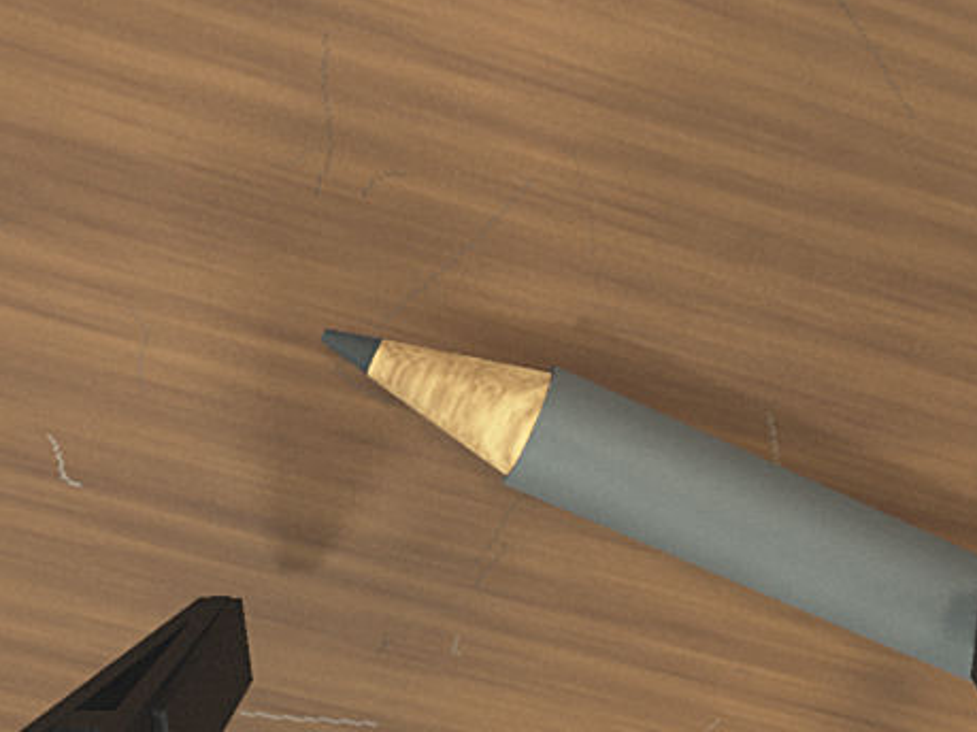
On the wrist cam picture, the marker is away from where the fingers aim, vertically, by 0.018 m up.
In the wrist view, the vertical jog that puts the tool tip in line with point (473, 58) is 0.074 m up.
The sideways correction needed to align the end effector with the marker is 0.013 m to the right.
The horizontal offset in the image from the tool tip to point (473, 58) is 0.018 m to the left.
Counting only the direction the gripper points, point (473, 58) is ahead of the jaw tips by 0.023 m.
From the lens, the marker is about 0.126 m away.
